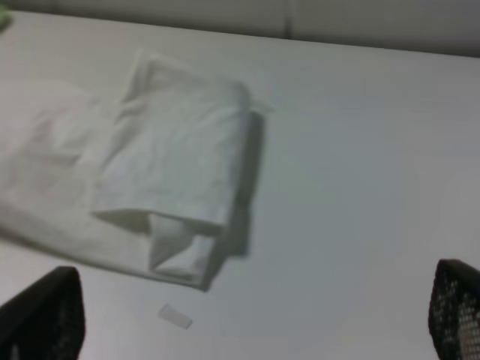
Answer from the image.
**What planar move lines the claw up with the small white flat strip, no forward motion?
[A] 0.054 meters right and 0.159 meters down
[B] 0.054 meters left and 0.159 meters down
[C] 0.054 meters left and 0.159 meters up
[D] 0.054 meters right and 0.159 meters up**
B

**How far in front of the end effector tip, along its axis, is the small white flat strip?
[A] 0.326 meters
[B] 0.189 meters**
B

